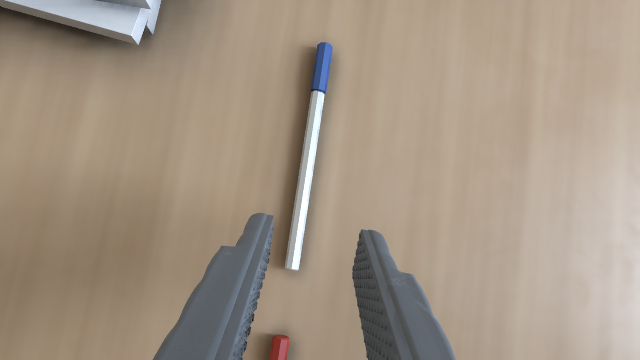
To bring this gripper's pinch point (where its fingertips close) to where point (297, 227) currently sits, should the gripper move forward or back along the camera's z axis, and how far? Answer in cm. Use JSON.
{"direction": "forward", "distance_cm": 4.8}

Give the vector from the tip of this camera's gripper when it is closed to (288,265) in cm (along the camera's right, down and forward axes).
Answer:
(-1.5, 1.9, 4.5)

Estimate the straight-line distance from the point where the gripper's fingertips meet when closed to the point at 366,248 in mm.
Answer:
34

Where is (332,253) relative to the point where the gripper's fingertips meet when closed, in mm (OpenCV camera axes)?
(11, 13, 56)

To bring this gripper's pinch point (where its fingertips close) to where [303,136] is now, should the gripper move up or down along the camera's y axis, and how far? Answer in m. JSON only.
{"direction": "up", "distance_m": 0.059}

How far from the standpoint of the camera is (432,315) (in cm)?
13.2

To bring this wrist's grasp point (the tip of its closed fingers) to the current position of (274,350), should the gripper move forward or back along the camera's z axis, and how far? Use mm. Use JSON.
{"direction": "forward", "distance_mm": 37}

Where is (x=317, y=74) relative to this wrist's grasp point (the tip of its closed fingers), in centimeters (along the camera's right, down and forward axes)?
(0.1, -9.7, 6.1)

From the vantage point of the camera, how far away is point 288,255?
25.2cm

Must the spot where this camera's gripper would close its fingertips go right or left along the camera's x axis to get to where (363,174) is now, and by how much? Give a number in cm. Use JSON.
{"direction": "right", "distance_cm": 3.0}

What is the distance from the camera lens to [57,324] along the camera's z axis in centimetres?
24.5

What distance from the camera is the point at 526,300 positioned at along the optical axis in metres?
0.27

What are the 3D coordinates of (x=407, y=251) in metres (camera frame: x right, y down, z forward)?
(0.054, 0.044, 0.265)

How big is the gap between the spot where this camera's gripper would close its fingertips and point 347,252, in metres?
0.06

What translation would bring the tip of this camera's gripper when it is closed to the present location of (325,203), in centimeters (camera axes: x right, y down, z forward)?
(0.6, -1.7, 6.0)

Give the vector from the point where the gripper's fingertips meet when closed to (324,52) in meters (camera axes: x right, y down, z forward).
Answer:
(0.006, -0.111, 0.063)

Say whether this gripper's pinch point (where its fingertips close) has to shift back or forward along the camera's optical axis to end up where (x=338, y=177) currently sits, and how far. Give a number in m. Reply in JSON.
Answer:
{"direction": "forward", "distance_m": 0.062}

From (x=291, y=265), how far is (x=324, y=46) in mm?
136
